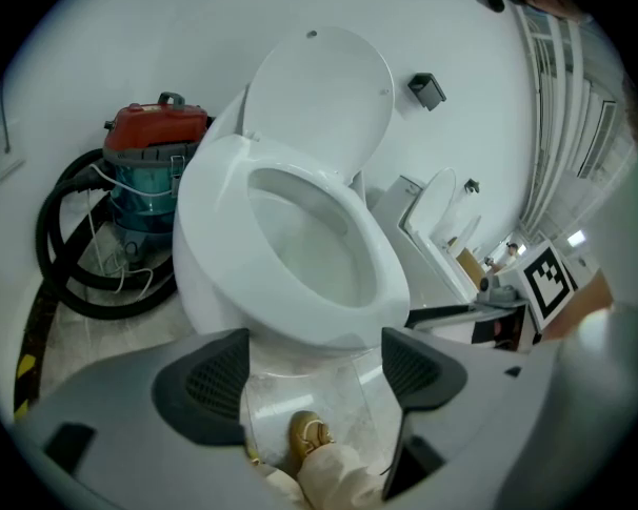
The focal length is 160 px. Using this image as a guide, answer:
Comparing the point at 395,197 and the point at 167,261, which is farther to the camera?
the point at 395,197

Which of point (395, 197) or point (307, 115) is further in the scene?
point (395, 197)

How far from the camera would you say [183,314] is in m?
0.35

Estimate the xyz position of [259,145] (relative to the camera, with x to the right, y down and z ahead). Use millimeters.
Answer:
(-119, -222, 273)

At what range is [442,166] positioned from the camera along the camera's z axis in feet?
3.01

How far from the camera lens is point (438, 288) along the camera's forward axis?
582mm

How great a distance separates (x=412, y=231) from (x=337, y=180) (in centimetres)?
54.6

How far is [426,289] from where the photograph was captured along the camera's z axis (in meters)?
0.63

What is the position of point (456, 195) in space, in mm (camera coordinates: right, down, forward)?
(1301, -565, 1190)

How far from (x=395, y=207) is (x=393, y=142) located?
379 mm

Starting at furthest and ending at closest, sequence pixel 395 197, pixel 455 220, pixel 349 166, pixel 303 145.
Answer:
pixel 455 220, pixel 395 197, pixel 349 166, pixel 303 145

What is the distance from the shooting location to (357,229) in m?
0.32

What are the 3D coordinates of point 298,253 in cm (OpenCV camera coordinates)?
(-5.4, -0.3, 41.9)

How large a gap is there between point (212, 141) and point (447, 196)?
3.684ft

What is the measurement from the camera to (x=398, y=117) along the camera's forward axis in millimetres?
626

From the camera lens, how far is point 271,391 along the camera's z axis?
1.152 ft

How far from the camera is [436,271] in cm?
59.0

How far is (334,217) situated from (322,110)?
0.915 ft

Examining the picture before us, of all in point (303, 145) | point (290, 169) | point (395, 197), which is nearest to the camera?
point (290, 169)

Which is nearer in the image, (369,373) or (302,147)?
(302,147)

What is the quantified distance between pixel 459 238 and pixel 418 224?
1.03 metres

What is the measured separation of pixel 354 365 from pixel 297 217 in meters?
0.58

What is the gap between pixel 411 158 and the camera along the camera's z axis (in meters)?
0.82
